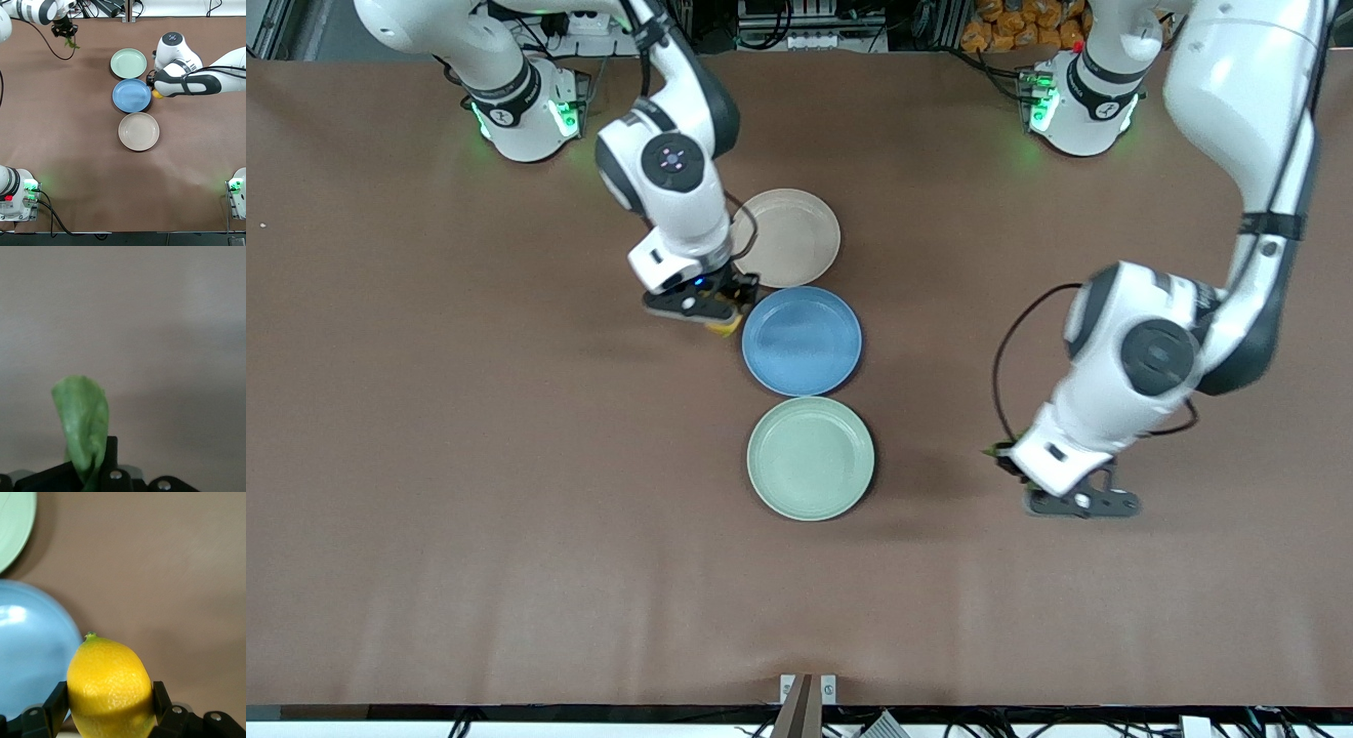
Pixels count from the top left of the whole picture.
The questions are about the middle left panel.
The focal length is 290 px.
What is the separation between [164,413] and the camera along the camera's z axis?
0.327 meters

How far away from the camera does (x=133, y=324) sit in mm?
316

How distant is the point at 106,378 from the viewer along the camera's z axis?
32.1 cm

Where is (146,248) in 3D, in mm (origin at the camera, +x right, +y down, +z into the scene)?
(25, -131, 308)

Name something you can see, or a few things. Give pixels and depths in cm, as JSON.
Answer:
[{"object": "lettuce", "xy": [82, 427], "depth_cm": 13.4}]

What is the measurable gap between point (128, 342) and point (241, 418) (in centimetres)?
15.2

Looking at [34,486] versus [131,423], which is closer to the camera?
[34,486]

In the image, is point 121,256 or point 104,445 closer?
point 104,445

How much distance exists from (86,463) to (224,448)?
0.247 m

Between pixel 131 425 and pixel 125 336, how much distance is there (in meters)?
0.098

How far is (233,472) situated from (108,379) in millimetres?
175

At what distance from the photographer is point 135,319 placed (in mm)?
316

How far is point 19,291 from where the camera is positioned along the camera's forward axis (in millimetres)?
310

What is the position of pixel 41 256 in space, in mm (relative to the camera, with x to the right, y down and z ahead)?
(-88, -122, 307)

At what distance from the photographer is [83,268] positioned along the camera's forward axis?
309mm

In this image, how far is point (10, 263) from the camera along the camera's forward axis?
0.307 m

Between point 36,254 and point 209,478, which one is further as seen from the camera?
point 209,478

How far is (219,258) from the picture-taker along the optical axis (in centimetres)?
31.1
